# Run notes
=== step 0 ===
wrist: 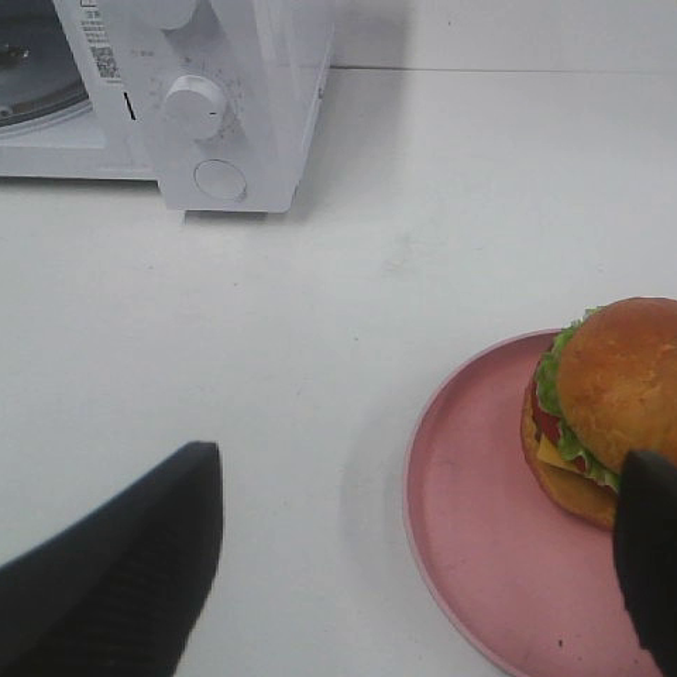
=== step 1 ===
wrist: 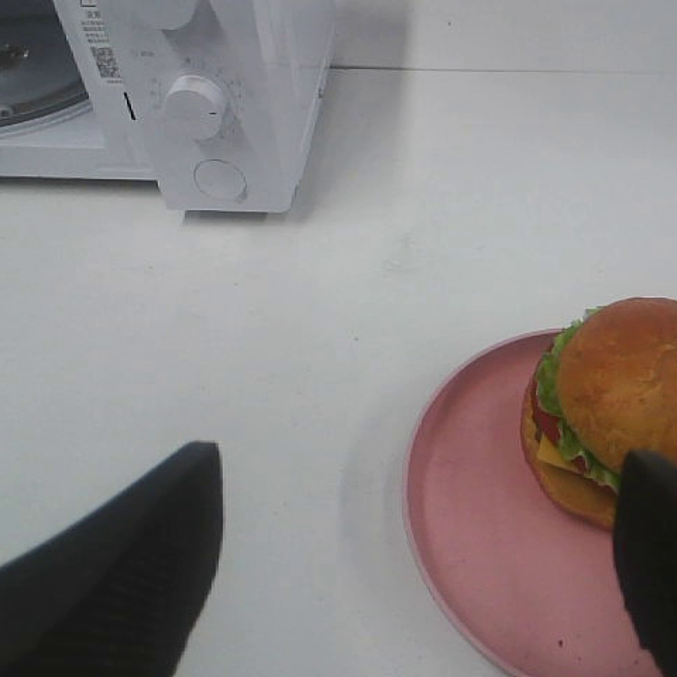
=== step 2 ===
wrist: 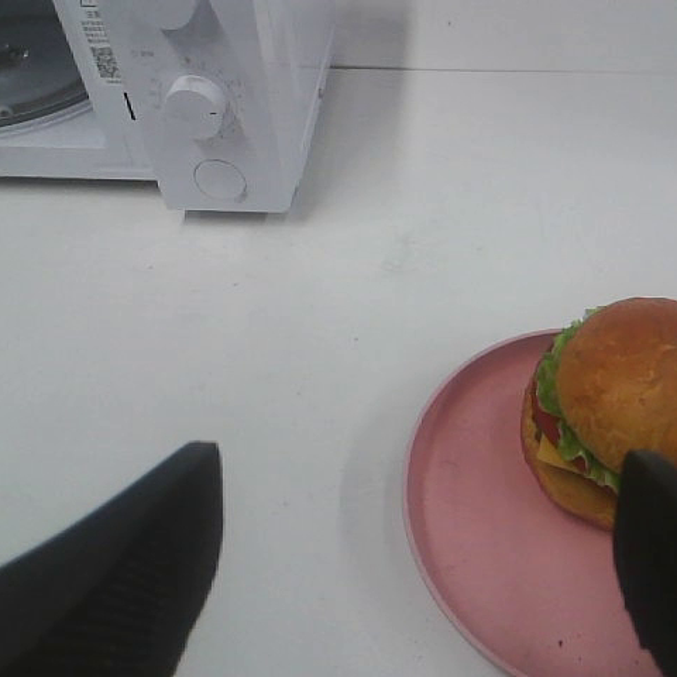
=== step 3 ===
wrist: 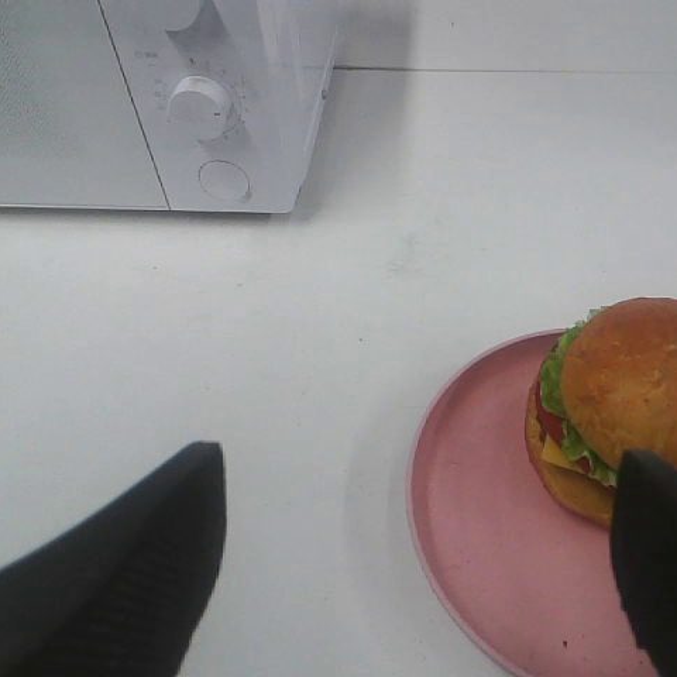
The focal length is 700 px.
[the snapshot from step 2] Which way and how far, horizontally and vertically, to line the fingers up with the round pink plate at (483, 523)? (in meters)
0.034 m right; 0.162 m down.
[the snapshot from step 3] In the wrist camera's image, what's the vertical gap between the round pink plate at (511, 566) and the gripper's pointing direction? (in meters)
0.173 m down.
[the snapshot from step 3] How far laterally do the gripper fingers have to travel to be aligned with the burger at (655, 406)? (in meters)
0.104 m right.
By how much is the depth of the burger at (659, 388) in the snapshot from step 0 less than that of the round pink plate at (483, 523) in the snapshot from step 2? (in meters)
0.058 m.
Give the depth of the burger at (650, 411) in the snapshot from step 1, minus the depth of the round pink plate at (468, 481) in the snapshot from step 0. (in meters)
-0.075 m.
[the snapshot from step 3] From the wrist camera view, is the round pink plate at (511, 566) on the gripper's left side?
No.
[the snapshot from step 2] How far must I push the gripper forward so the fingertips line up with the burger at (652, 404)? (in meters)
0.172 m.
